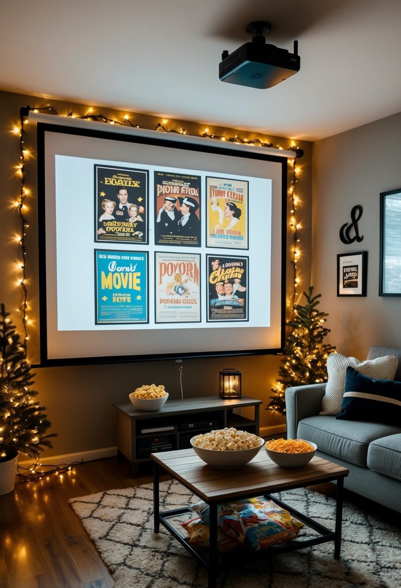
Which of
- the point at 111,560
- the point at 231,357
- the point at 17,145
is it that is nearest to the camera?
the point at 111,560

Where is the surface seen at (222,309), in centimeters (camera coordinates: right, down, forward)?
(20, 14, 450)

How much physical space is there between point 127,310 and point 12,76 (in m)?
1.87

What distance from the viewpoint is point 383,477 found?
2.88 meters

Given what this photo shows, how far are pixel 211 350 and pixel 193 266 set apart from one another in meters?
0.75

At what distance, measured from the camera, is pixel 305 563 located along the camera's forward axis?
8.21ft

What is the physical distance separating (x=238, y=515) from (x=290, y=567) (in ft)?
1.12

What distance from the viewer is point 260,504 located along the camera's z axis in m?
2.74

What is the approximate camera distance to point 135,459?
12.1ft

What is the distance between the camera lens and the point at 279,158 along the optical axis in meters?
4.74

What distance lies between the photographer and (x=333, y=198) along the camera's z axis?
4.82 metres

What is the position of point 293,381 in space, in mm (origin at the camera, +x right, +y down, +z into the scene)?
(829, 779, 4488)

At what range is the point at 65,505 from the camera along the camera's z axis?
125 inches

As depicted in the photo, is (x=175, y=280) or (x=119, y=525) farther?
(x=175, y=280)

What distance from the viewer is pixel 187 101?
3.93m

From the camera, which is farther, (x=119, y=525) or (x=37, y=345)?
(x=37, y=345)

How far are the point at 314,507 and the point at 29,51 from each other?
3.28 metres

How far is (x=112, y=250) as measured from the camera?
403 centimetres

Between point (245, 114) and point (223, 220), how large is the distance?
902 mm

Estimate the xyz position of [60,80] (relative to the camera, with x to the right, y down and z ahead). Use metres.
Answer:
(-0.97, -1.48, 3.50)

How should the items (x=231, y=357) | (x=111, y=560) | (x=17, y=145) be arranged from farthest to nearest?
1. (x=231, y=357)
2. (x=17, y=145)
3. (x=111, y=560)

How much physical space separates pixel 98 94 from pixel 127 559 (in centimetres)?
310

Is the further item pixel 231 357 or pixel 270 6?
pixel 231 357
